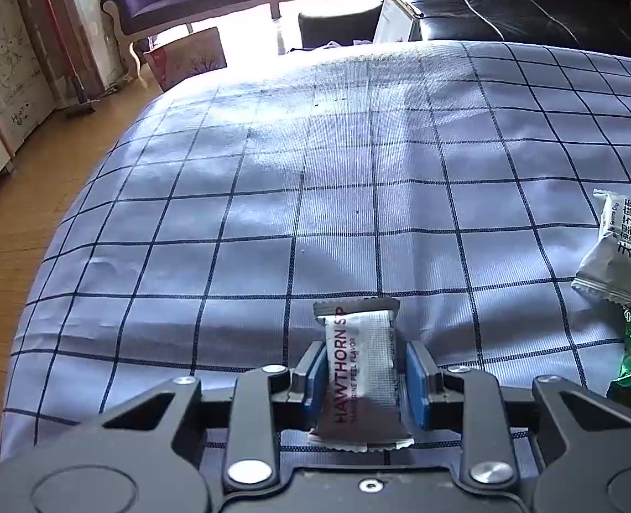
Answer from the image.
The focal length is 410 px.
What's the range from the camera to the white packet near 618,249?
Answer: 0.148 m
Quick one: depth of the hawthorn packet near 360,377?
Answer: 0.131 m
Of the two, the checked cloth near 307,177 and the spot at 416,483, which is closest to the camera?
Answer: The spot at 416,483
